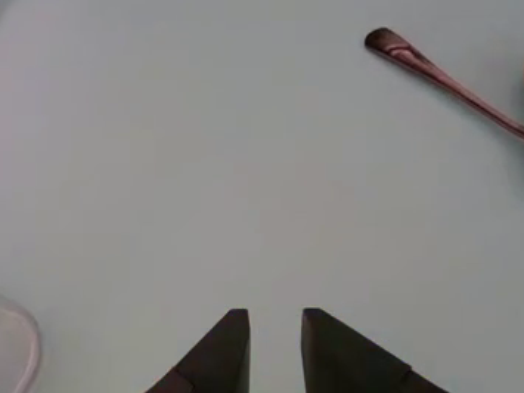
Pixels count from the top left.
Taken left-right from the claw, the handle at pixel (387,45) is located 8 centimetres to the right.
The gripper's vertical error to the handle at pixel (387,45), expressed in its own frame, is 7 centimetres up.
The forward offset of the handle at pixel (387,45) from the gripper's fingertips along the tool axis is 20 centimetres.
